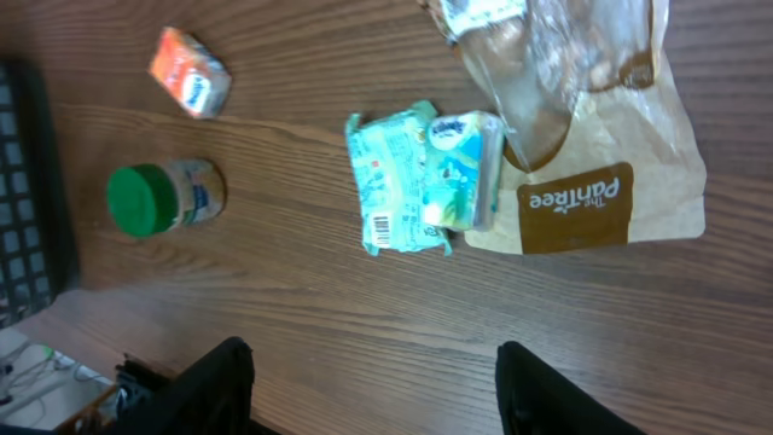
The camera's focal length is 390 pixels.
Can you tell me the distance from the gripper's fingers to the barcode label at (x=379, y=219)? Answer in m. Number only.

0.231

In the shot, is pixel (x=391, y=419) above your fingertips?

no

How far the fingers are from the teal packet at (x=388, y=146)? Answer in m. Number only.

0.216

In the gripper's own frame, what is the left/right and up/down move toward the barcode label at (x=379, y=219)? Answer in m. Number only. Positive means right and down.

[-0.004, 0.065]

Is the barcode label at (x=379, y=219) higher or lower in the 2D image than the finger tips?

higher

